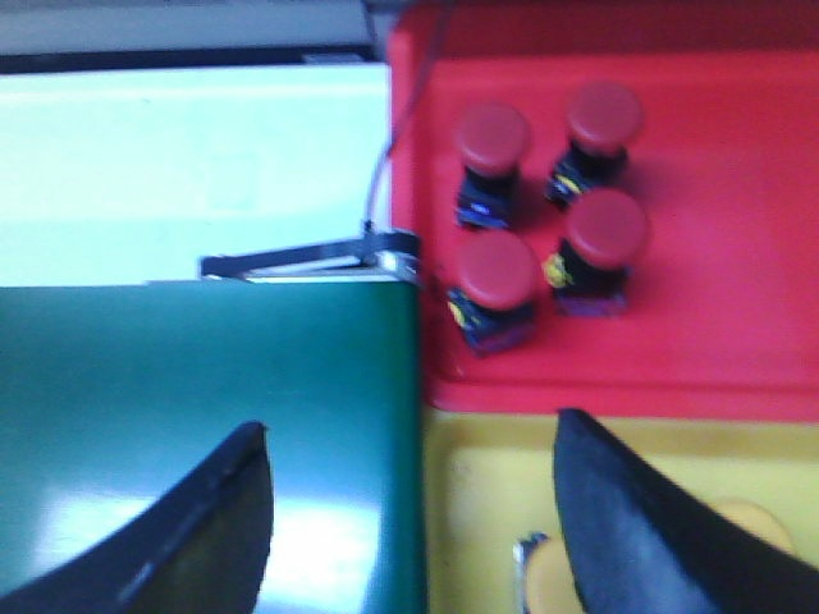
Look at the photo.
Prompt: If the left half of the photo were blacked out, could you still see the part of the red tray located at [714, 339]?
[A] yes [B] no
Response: A

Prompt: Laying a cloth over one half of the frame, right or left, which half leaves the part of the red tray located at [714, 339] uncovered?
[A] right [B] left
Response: B

